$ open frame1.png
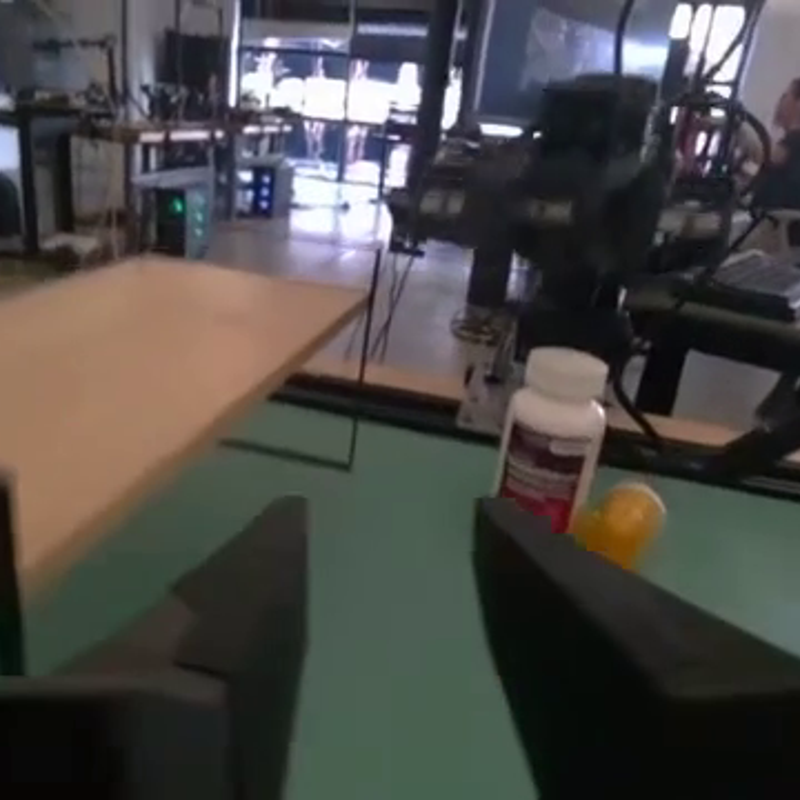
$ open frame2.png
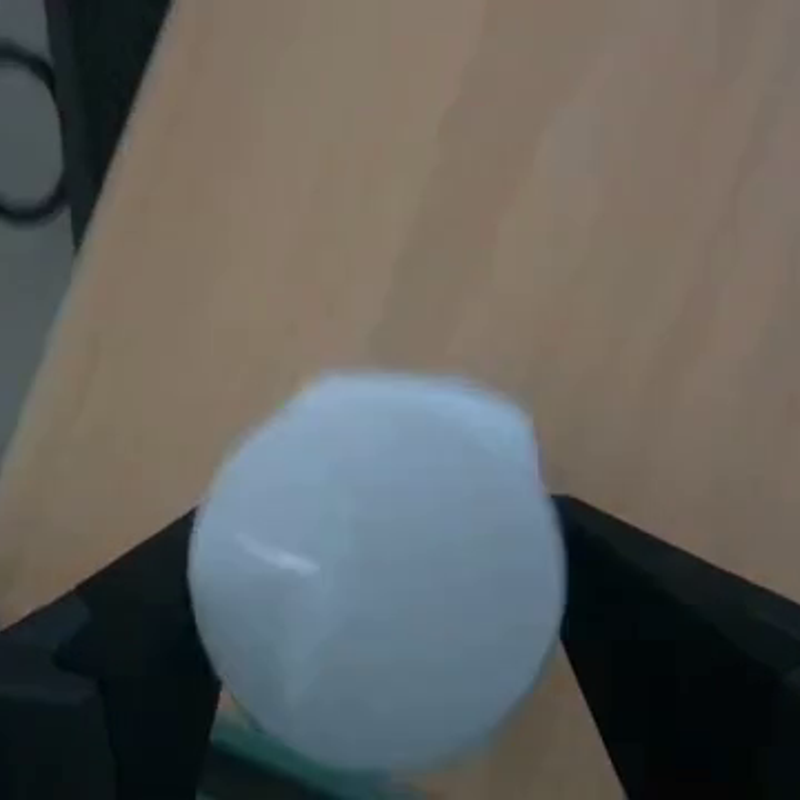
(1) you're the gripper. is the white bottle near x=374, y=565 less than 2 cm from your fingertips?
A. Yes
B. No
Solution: B
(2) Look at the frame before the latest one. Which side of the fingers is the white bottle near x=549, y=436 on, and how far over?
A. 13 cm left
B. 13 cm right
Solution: B
